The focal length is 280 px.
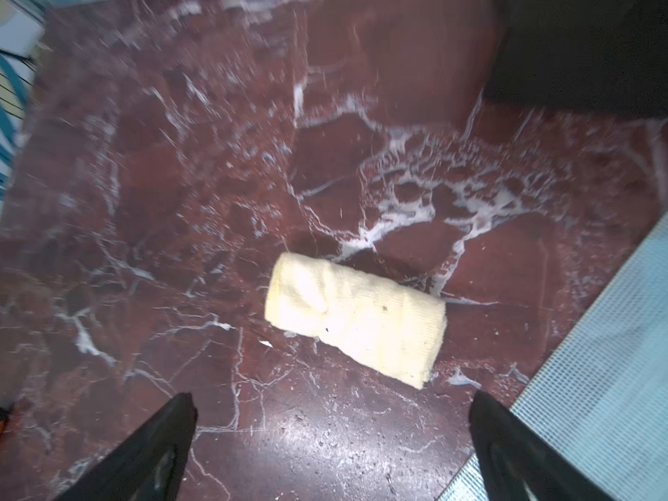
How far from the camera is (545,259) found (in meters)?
0.235

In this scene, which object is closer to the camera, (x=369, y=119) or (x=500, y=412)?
(x=500, y=412)

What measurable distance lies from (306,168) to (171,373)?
0.859 feet

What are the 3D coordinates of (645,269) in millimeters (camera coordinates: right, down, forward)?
(236, 13, 216)

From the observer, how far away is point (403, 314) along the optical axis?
21.7cm

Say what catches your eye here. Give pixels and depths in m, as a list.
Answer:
- rolled cloth (355,320): 0.227 m

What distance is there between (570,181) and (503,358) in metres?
0.148

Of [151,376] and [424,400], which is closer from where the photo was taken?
[424,400]

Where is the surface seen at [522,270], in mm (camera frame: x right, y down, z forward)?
(158, 16, 238)

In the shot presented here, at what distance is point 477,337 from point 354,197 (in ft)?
0.531

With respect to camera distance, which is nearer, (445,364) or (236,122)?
(445,364)

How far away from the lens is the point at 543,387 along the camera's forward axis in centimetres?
22.5

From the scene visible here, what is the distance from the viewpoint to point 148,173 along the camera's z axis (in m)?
0.359

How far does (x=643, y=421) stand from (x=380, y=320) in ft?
0.655

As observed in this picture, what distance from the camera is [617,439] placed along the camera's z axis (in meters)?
0.210

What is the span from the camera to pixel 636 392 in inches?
8.28

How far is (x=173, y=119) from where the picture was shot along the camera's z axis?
359mm

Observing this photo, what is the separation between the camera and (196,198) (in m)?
0.334
